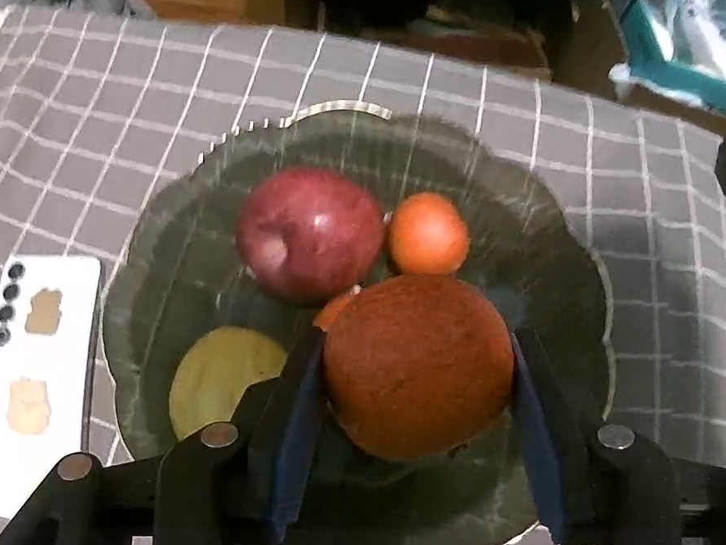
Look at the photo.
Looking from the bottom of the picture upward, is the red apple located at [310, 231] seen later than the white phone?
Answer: Yes.
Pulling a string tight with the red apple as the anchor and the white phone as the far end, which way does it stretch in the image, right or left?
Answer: Left.
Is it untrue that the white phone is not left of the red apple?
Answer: Yes.
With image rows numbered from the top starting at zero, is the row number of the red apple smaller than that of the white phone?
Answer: Yes.
